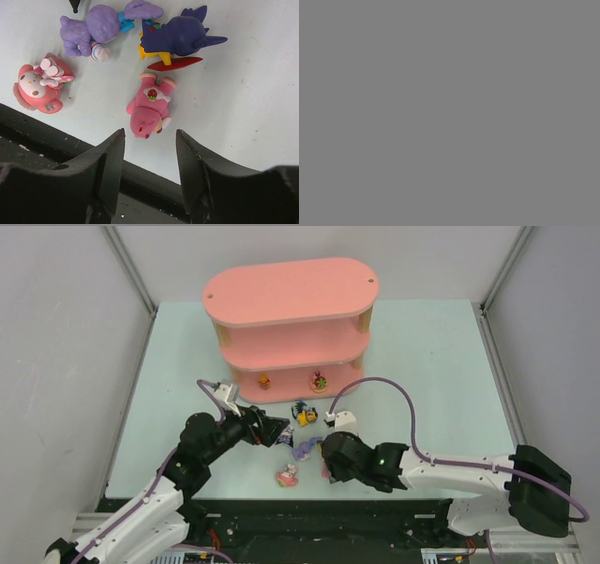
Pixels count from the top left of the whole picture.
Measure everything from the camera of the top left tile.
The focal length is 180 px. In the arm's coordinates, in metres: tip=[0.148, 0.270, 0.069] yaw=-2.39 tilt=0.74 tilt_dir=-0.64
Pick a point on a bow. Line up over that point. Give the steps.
Bow: pixel (52, 107)
Going straight down, the gripper lands at: (154, 127)
Gap right in the image: about -0.105 m
Gap up in the image: about 0.018 m
Image right, in the arm's axes = (cos(yaw), sin(yaw)) = (cos(-2.39), sin(-2.39)) = (-0.731, -0.683)
Image up, in the arm's axes = (-sin(yaw), cos(yaw)) = (0.683, -0.731)
Move = gap right * image right + gap up * image up = -0.105 * (-0.731, -0.683) + 0.018 * (0.683, -0.731) = (0.089, 0.059) m
Goal = tip + move = (0.148, 0.270) + (0.089, 0.059) = (0.237, 0.329) m
Distance to move = sqrt(0.089^2 + 0.059^2) = 0.107 m
Lined up already (within 0.02 m)? 0.107 >= 0.02, so no
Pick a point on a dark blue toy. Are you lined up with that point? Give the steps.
Dark blue toy: pixel (180, 35)
Going straight down, the gripper lands at: (154, 127)
Gap right in the image: about 0.023 m
Gap up in the image: about 0.080 m
Image right, in the arm's axes = (cos(yaw), sin(yaw)) = (cos(-2.39), sin(-2.39)) = (-0.731, -0.683)
Image up, in the arm's axes = (-sin(yaw), cos(yaw)) = (0.683, -0.731)
Move = gap right * image right + gap up * image up = 0.023 * (-0.731, -0.683) + 0.080 * (0.683, -0.731) = (0.038, -0.074) m
Goal = tip + move = (0.148, 0.270) + (0.038, -0.074) = (0.186, 0.196) m
Distance to move = sqrt(0.038^2 + (-0.074)^2) = 0.083 m
Lined up (within 0.02 m)? 0.083 >= 0.02, so no
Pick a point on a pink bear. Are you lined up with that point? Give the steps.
Pink bear: pixel (150, 107)
Going straight down, the gripper lands at: (154, 127)
Gap right in the image: about -0.005 m
Gap up in the image: about 0.018 m
Image right, in the arm's axes = (cos(yaw), sin(yaw)) = (cos(-2.39), sin(-2.39)) = (-0.731, -0.683)
Image up, in the arm's axes = (-sin(yaw), cos(yaw)) = (0.683, -0.731)
Move = gap right * image right + gap up * image up = -0.005 * (-0.731, -0.683) + 0.018 * (0.683, -0.731) = (0.016, -0.010) m
Goal = tip + move = (0.148, 0.270) + (0.016, -0.010) = (0.164, 0.260) m
Distance to move = sqrt(0.016^2 + (-0.010)^2) = 0.019 m
Lined up (within 0.02 m)? 0.019 < 0.02, so yes
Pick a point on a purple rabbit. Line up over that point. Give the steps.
Purple rabbit: pixel (100, 25)
Going straight down, the gripper lands at: (154, 127)
Gap right in the image: about -0.044 m
Gap up in the image: about 0.089 m
Image right, in the arm's axes = (cos(yaw), sin(yaw)) = (cos(-2.39), sin(-2.39)) = (-0.731, -0.683)
Image up, in the arm's axes = (-sin(yaw), cos(yaw)) = (0.683, -0.731)
Move = gap right * image right + gap up * image up = -0.044 * (-0.731, -0.683) + 0.089 * (0.683, -0.731) = (0.093, -0.035) m
Goal = tip + move = (0.148, 0.270) + (0.093, -0.035) = (0.241, 0.235) m
Distance to move = sqrt(0.093^2 + (-0.035)^2) = 0.099 m
Lined up already (within 0.02 m)? 0.099 >= 0.02, so no
